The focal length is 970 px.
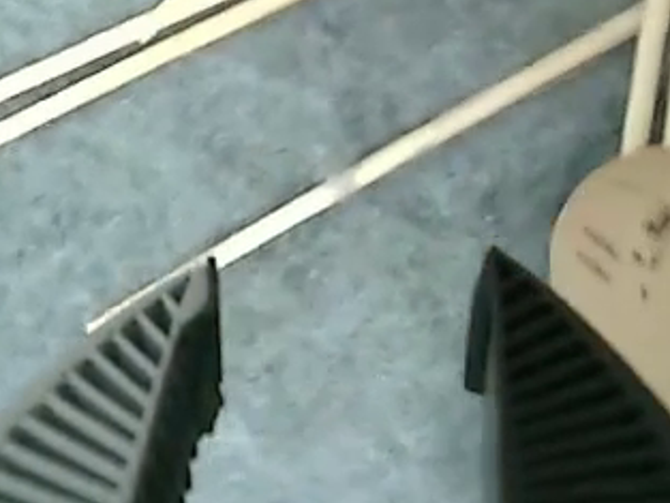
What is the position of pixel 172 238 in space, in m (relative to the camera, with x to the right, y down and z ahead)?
(-0.042, -0.003, 0.248)

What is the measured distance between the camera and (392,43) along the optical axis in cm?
23.1

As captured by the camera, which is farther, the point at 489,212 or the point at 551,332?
the point at 489,212

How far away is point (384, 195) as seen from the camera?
0.788 feet

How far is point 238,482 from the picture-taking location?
0.263m

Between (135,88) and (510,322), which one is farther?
(135,88)

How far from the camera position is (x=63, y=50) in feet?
0.786

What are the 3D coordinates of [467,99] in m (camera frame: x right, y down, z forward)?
(0.032, -0.037, 0.233)

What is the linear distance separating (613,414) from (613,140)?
141mm

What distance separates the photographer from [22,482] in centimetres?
9.4

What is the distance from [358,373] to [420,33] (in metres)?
0.087

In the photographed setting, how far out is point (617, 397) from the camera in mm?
105

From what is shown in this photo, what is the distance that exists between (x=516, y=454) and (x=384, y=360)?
6.01 inches

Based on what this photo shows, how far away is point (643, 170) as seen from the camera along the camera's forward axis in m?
0.211

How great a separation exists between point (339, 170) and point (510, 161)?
0.137ft

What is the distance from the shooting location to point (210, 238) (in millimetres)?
247

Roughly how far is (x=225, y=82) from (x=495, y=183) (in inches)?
2.78

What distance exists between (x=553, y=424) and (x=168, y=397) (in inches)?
1.59

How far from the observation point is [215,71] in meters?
0.237

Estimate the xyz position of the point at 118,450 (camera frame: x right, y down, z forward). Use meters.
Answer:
(-0.021, 0.020, 0.098)

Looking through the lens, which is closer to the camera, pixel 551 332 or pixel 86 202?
pixel 551 332
